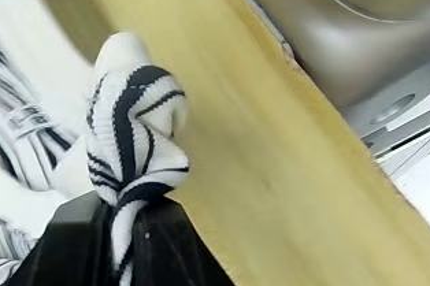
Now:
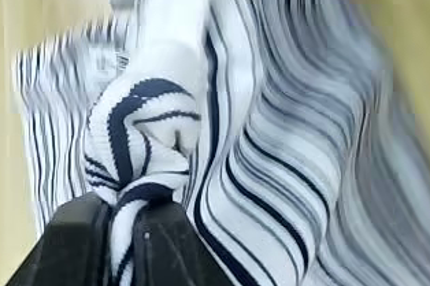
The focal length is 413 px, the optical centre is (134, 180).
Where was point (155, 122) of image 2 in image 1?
moved
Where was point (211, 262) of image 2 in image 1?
on the gripper
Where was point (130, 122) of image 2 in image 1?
moved
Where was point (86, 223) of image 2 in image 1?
on the gripper
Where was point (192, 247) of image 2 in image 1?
on the gripper
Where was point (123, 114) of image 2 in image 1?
moved
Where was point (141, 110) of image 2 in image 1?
moved
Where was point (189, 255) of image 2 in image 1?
on the gripper
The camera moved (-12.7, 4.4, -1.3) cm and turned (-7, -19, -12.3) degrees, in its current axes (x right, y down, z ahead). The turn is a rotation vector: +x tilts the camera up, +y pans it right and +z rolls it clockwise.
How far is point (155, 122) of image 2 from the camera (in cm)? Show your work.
Same point in image 1: it moved, so can't triangulate
Depth by eye ≈ 8.7 cm
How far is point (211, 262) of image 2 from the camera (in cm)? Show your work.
Same point in image 1: it moves with the camera, so can't triangulate
Depth by eye ≈ 6.6 cm
